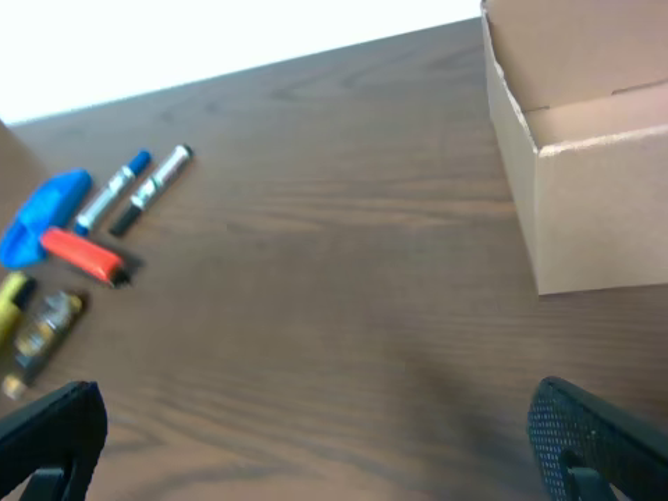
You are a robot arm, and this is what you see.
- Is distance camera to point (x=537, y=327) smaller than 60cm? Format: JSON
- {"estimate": true}
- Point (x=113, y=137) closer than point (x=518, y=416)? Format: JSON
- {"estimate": false}
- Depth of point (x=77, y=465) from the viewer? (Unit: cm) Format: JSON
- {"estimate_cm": 8.6}
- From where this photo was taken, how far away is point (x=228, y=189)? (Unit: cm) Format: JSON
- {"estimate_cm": 44.4}
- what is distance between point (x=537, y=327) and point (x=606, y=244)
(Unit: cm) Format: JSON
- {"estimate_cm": 5.5}
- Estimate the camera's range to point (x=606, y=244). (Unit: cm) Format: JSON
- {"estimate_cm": 22.9}
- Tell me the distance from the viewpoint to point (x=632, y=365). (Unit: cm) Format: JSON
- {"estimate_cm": 22.1}
